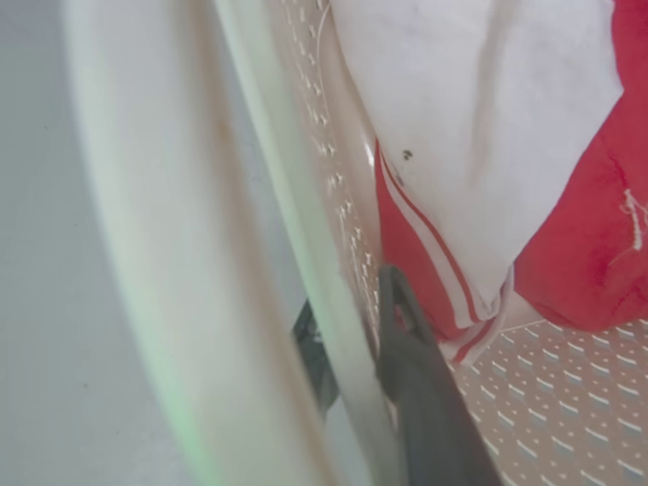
Seen from the camera, of point (552,43) and point (54,411) the further one is point (54,411).
Seen from the camera, point (13,466) lies at a depth of 28 centimetres.
In camera coordinates, point (565,112) has a depth of 15 centimetres.
For point (468,76) versus point (25,199), the deeper object is point (25,199).
